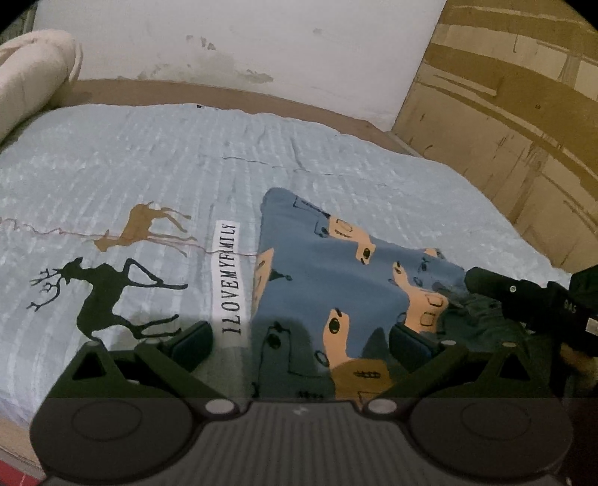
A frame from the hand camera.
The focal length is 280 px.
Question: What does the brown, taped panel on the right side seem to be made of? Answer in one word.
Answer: Cardboard

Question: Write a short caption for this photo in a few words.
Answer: Gripper over patterned fabric on a bed

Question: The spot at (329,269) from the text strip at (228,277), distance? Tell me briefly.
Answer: Roughly 7.1 cm.

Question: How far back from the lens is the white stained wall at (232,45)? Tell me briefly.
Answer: Roughly 101.6 cm.

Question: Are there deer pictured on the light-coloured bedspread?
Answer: Yes, there are deer on it

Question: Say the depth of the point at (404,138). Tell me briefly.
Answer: That's 134.2 cm.

